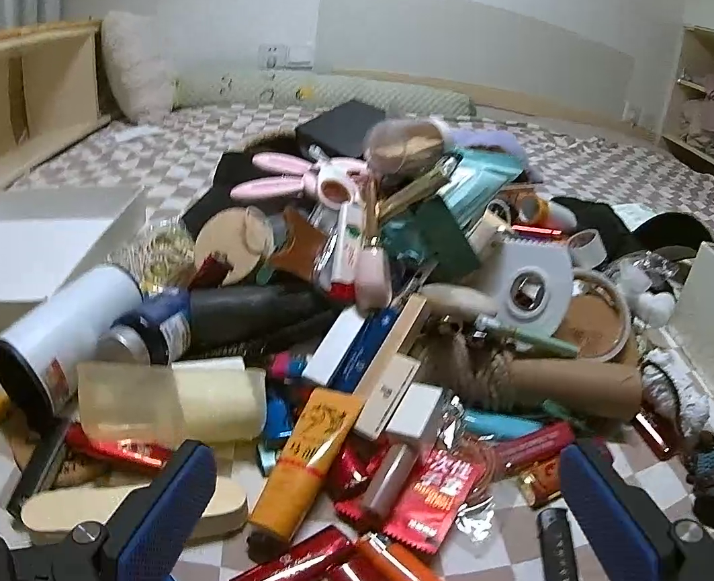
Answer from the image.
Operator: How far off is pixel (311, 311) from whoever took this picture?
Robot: Looks like 30.3 cm.
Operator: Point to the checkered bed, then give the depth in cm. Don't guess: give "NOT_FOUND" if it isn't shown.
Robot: (133, 161), 65.1 cm
